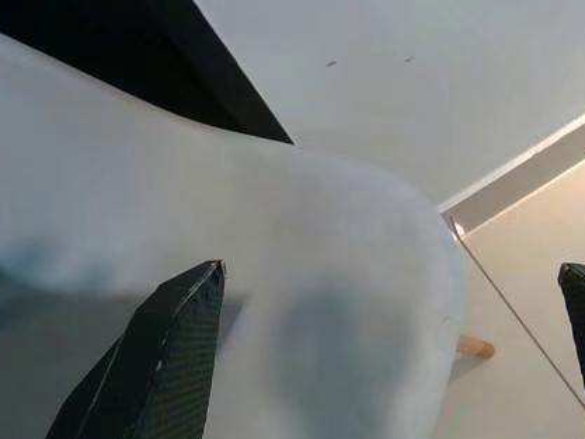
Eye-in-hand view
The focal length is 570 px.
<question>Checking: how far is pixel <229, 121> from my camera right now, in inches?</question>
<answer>The camera is separated from pixel <229, 121> by 23.9 inches.</answer>
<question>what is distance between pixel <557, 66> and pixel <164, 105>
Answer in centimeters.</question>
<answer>The estimated distance from pixel <164, 105> to pixel <557, 66> is 54.2 centimeters.</answer>
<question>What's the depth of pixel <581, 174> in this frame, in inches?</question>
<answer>The depth of pixel <581, 174> is 36.3 inches.</answer>
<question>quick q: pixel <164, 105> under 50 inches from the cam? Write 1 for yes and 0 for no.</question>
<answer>1</answer>
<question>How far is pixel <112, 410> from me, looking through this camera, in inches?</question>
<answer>Seen from the camera, pixel <112, 410> lies at a depth of 3.0 inches.</answer>
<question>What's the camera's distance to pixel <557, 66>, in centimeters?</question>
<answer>In this image, the depth of pixel <557, 66> is roughly 76.7 centimeters.</answer>
